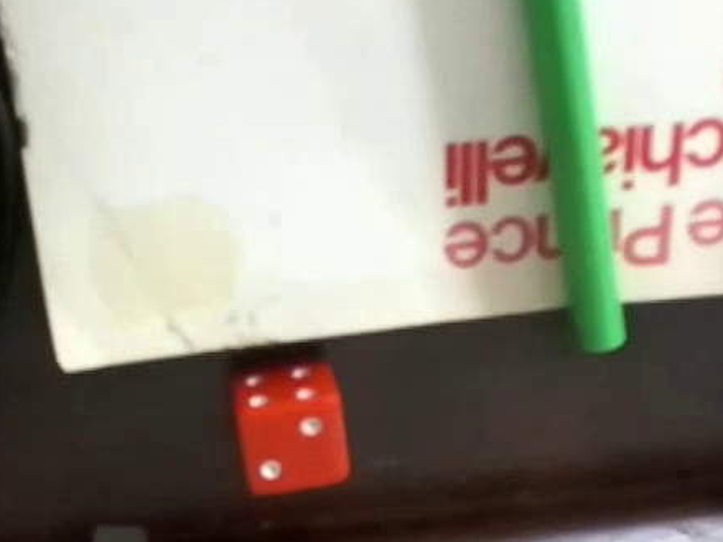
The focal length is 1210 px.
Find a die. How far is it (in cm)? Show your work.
Position in the image: (290, 429)
Edges: (282, 362), (299, 491)
Size in pixels = sqrt((299 - 282)^2 + (491 - 362)^2) = 130 px
Actual size: about 2.1 cm
Depth = focal length * actual size / size in pixels = 1210 * 2.1 / 130 = 19.5 cm
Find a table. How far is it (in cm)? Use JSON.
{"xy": [97, 452], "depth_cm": 19.6}
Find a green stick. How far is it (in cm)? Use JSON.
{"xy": [562, 116], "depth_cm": 16.7}
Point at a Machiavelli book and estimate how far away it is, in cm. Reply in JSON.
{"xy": [262, 84], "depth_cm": 16.7}
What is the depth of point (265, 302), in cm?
18.2
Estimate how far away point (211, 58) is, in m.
0.165
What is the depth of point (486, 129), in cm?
17.3
